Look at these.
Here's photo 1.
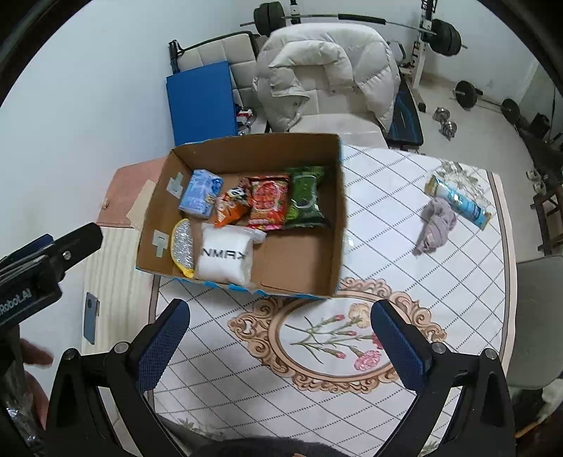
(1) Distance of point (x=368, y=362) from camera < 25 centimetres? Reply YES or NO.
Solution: NO
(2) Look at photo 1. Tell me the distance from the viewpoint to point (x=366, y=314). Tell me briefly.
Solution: That's 38.3 centimetres.
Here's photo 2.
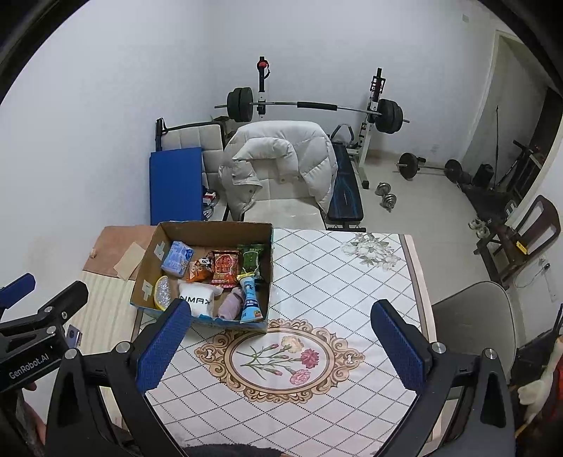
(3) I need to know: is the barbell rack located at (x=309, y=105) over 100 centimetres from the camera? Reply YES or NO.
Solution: YES
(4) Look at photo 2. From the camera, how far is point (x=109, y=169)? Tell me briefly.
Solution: Around 64.8 centimetres.
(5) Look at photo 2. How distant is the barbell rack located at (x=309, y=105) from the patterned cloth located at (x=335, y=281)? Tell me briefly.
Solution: I'd say 160.4 centimetres.
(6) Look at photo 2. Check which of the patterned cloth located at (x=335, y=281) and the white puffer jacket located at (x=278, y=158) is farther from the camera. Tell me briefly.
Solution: The white puffer jacket, I'd say.
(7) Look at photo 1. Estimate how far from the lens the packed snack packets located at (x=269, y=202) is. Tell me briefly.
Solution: Approximately 45.3 centimetres.
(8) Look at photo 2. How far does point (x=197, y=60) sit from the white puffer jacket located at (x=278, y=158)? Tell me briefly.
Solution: It's about 108.7 centimetres.
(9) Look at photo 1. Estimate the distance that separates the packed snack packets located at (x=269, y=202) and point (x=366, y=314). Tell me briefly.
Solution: approx 30.6 centimetres
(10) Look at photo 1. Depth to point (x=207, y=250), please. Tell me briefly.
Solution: Close to 41.5 centimetres.
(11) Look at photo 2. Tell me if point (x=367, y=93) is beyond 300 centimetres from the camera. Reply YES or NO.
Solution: NO
